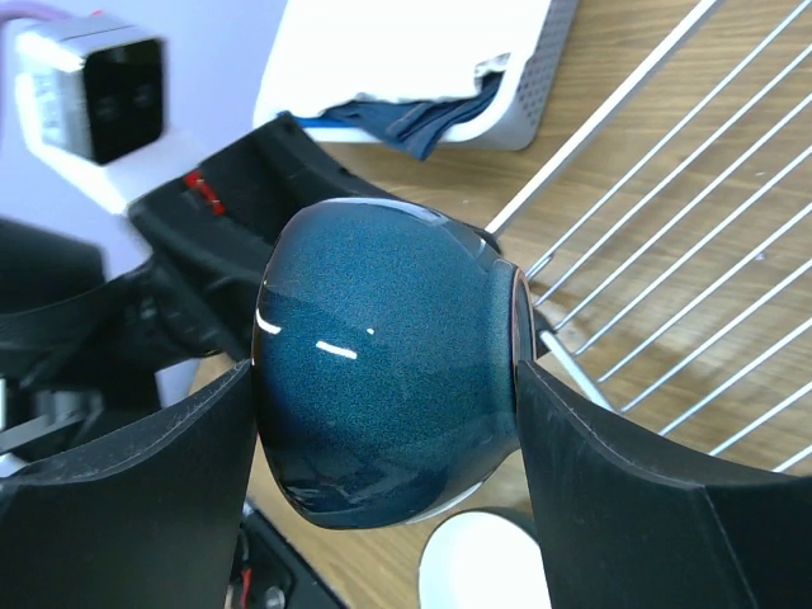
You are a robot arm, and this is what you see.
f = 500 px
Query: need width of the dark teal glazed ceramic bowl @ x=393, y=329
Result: 7.3 centimeters
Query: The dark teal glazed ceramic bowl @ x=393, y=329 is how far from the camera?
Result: 13.0 centimeters
